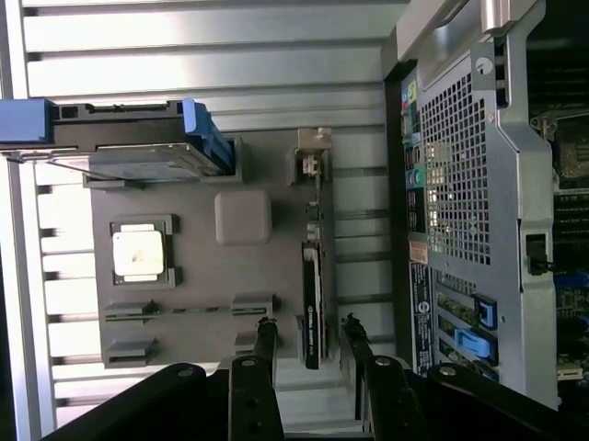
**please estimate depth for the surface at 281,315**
Its depth is about 33.2 cm.

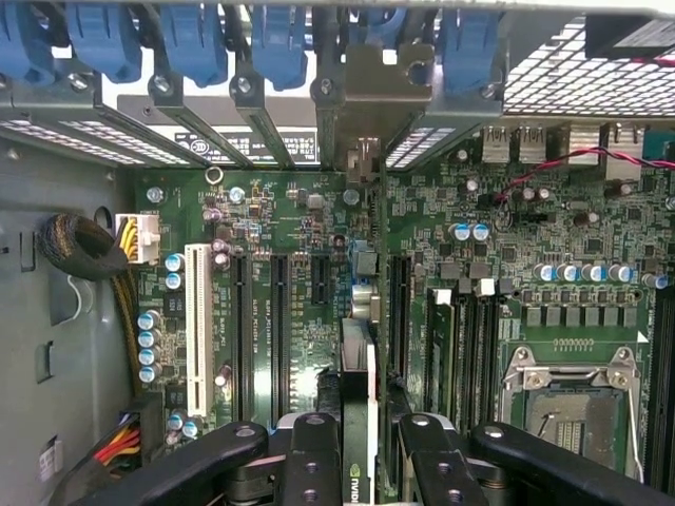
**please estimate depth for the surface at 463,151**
Its depth is about 20.7 cm.

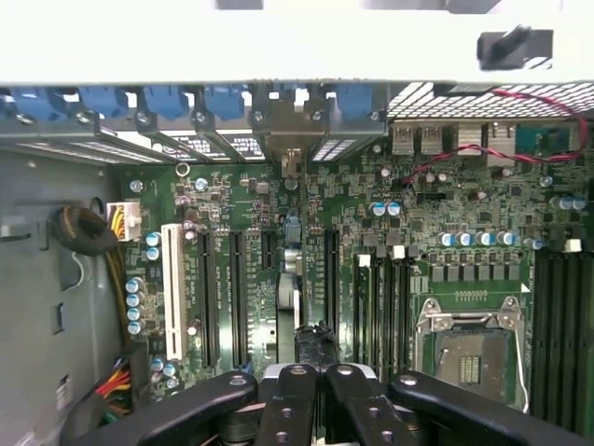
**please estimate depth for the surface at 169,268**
Its depth is about 23.0 cm.

